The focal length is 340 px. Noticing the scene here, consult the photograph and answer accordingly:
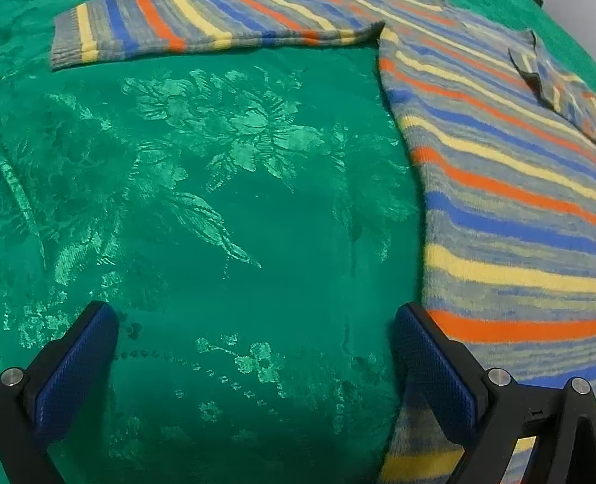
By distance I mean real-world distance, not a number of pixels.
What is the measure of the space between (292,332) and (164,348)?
41 mm

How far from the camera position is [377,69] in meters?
0.189

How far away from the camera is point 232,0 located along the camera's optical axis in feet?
0.642

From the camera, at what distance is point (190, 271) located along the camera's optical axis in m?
0.108

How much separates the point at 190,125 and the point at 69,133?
5.7 centimetres

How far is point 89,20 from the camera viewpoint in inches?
6.33

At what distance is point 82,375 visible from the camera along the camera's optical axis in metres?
0.071

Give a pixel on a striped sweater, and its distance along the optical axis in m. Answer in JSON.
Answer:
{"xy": [525, 185], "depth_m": 0.166}

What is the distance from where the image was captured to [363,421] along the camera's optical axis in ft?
0.322

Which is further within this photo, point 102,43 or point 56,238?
point 102,43

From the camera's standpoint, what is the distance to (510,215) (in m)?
0.151

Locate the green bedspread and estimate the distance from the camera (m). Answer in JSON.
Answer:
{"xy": [202, 185], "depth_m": 0.123}

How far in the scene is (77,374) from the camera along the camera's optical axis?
0.069 metres

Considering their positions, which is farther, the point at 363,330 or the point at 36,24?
the point at 36,24

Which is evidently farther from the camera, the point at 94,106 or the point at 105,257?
the point at 94,106

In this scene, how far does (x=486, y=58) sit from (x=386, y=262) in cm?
25.4

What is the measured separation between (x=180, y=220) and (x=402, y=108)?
12.6 cm

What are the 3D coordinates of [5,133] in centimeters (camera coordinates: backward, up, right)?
(-11.1, 4.9, -13.9)

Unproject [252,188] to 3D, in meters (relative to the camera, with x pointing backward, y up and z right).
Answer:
(-0.128, 0.021, -0.017)
